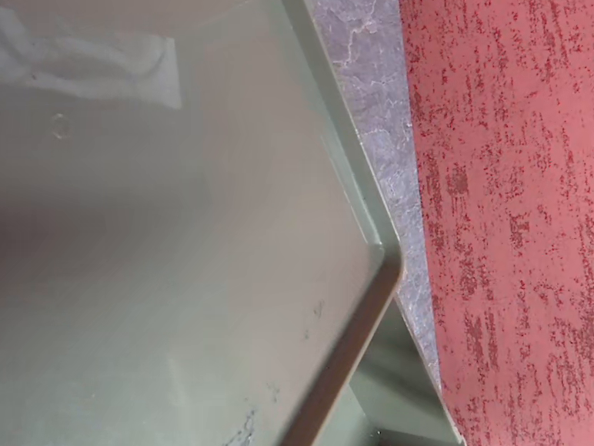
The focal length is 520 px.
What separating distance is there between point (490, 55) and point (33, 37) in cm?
71.7

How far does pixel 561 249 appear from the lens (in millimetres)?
689

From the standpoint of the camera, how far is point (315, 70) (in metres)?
0.188

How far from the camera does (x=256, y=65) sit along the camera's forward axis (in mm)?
166

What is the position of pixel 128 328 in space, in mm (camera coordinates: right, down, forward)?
(-40, 24, 120)

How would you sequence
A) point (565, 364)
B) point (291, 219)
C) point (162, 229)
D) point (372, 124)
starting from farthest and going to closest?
point (565, 364) > point (372, 124) > point (291, 219) > point (162, 229)

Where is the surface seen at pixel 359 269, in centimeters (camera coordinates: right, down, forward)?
(2.4, 1.7, 20.2)

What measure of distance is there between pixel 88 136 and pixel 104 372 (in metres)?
0.050

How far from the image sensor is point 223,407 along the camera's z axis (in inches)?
5.54

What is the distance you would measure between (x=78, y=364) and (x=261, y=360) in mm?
58

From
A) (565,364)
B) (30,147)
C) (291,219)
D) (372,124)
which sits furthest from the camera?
(565,364)

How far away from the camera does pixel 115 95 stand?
0.124 meters

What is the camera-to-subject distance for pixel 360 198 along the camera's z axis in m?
0.207

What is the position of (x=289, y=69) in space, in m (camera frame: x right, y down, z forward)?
(-0.003, -0.048, 0.179)

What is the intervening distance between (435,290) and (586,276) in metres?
0.200

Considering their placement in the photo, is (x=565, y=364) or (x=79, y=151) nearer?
(x=79, y=151)

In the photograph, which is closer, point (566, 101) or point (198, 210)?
point (198, 210)

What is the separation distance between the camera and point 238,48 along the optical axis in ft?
0.524

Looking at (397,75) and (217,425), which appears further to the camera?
(397,75)

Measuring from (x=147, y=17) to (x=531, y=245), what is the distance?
67.9cm

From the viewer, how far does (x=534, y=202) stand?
70.5cm

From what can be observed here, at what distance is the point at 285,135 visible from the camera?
0.569 ft

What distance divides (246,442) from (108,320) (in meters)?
0.057
